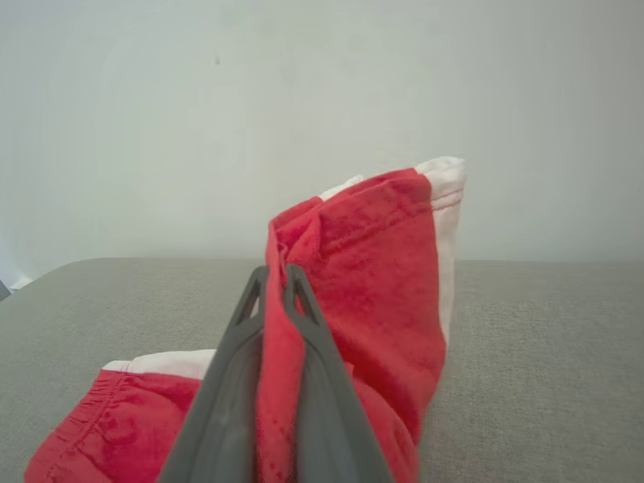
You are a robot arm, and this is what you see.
Operator: What's the range from the camera to point 585,304?
[A] 11.8 centimetres [B] 25.6 centimetres
Robot: [B] 25.6 centimetres
Operator: What's the range from the camera to point 539,438?
[A] 17.5 centimetres [B] 8.0 centimetres [C] 3.7 centimetres
Robot: [A] 17.5 centimetres
Operator: What's the range from the camera to point 210,146?
[A] 30.8 centimetres [B] 93.5 centimetres [C] 17.7 centimetres [D] 53.7 centimetres
Robot: [D] 53.7 centimetres
Operator: What's the range from the camera to point 175,91?
[A] 224.6 centimetres [B] 51.1 centimetres [C] 107.2 centimetres [D] 24.4 centimetres
Robot: [B] 51.1 centimetres
Operator: What's the range from the camera to point 257,86?
[A] 76.2 centimetres [B] 122.8 centimetres [C] 29.3 centimetres [D] 47.2 centimetres
Robot: [D] 47.2 centimetres
